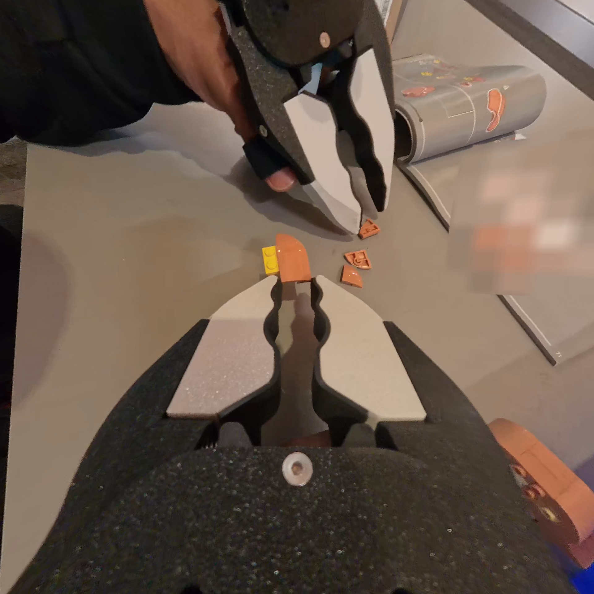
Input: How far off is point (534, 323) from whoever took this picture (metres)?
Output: Around 0.170 metres
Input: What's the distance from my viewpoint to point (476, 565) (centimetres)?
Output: Around 3.9 centimetres
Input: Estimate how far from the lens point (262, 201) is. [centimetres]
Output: Around 21.2 centimetres
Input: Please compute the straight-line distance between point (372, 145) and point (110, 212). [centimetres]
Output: Around 20.8 centimetres
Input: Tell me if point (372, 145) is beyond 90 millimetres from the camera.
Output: Yes
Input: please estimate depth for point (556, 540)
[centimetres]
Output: Around 11.2 centimetres
